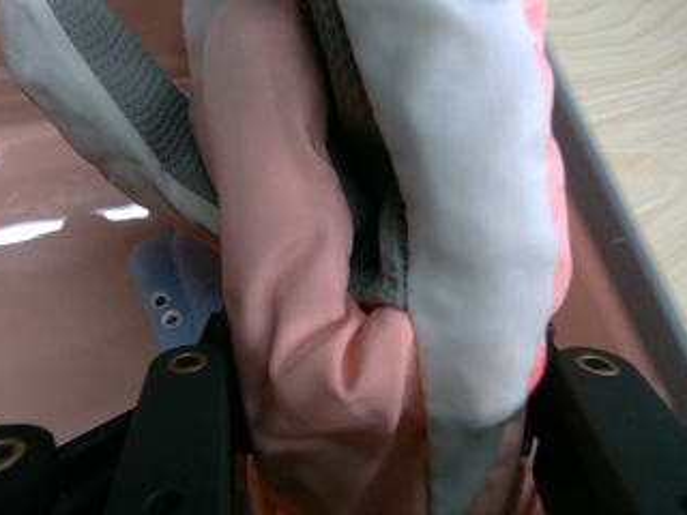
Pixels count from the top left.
Distance, pixel x=443, y=314 to pixel x=434, y=26? Use centimetres. Reply in plain English.
Straight line: 3.6 cm.
What's the depth of pixel x=503, y=247 in this frame? Use centimetres. Reply in plain English.
It's about 6.1 cm away.
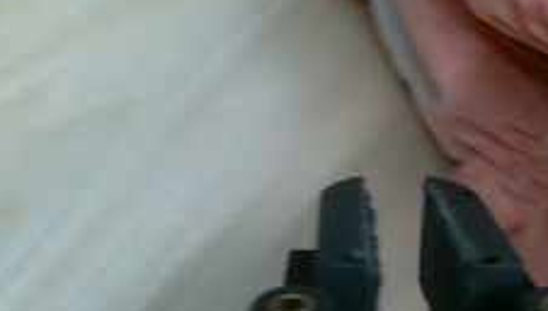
Distance, pixel x=403, y=49 to pixel x=355, y=278? Use centimetres. Reply in plain English.
Straight line: 9.3 cm.
What's the depth of pixel x=224, y=278 in this frame? Use centimetres. Reply in plain English.
It's about 14.2 cm away.
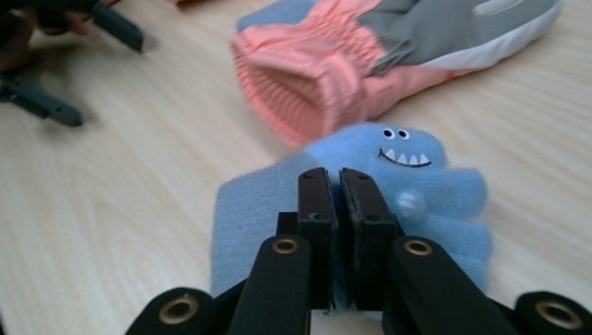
Distance, pixel x=68, y=283 to the blue fleece mitten at x=423, y=193? Use centimetres. Reply in plain English.
Straight line: 19.1 cm.
What's the depth of the blue fleece mitten at x=423, y=193 in this frame? Use centimetres. Reply in plain English.
It's about 11.4 cm away.
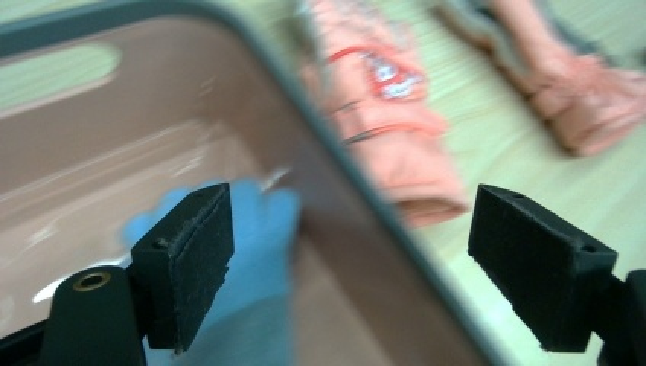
Distance, pixel x=328, y=89 to the blue glove at x=256, y=252? Use centimetres. Reply in plain English.
Straight line: 10.7 cm.
What's the depth of the blue glove at x=256, y=252 in this frame? Use centimetres. Reply in plain English.
It's about 17.6 cm away.
